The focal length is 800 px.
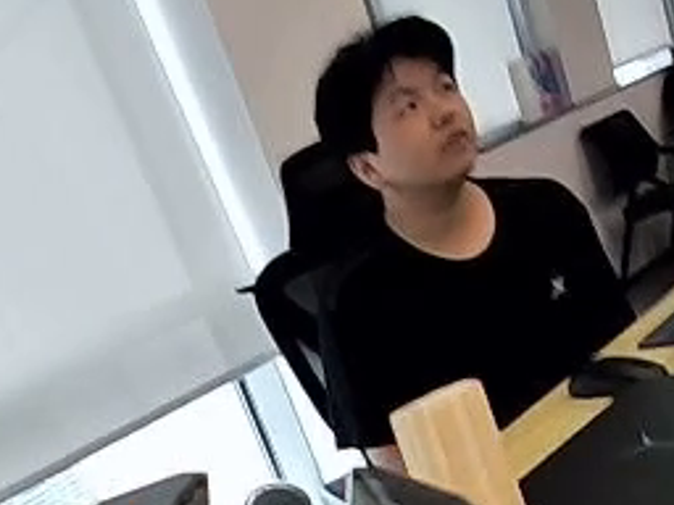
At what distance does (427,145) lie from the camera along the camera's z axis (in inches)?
45.94

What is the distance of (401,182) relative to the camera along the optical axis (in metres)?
1.194

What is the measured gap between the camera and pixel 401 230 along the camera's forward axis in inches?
48.51

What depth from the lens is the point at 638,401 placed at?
0.822m

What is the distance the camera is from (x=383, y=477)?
0.279 feet

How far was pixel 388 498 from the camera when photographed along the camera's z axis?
79mm

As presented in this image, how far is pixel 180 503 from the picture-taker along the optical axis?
0.078 metres

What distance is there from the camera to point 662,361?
0.979 metres
